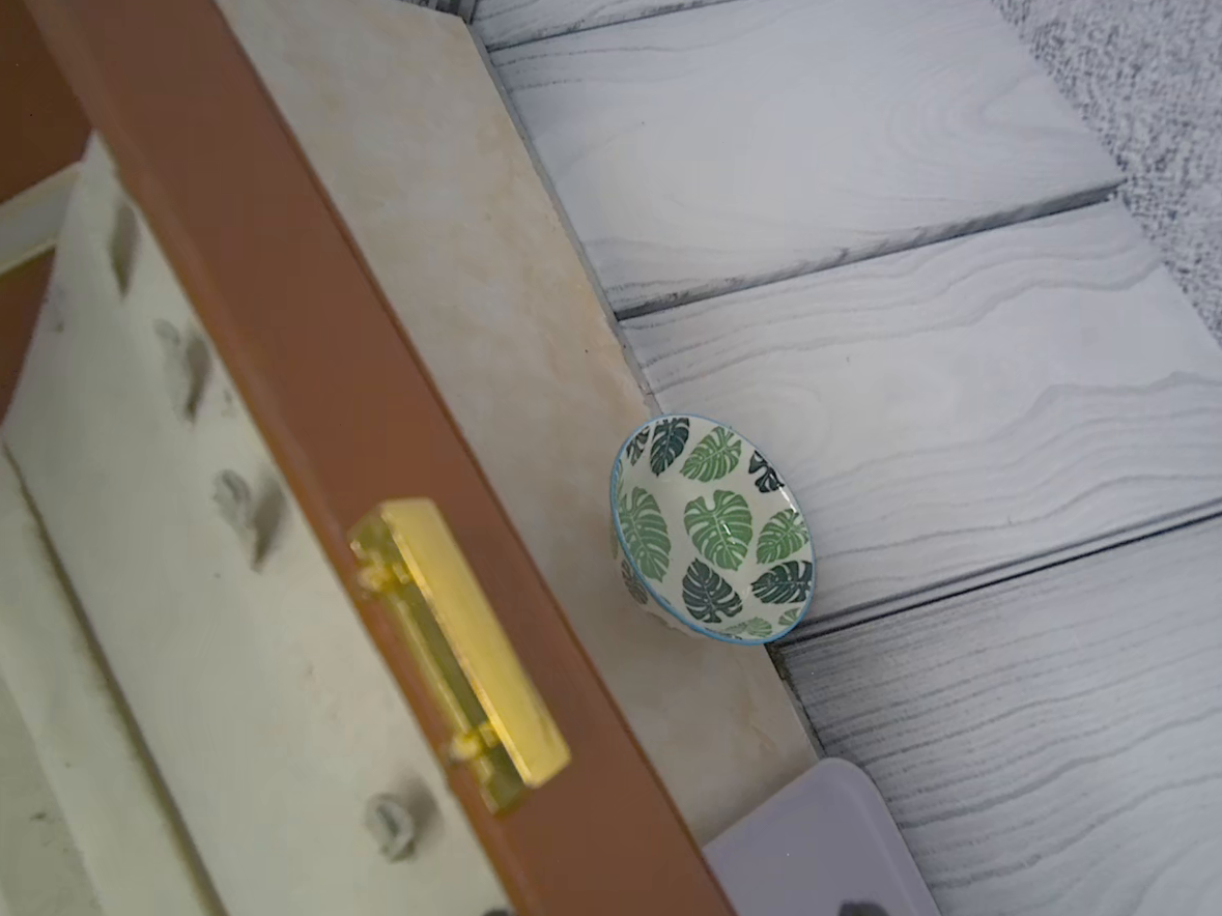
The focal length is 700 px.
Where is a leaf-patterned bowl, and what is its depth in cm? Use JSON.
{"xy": [716, 554], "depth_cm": 38.3}
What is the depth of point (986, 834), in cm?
35.0
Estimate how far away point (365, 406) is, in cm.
8.5
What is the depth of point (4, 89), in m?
0.097
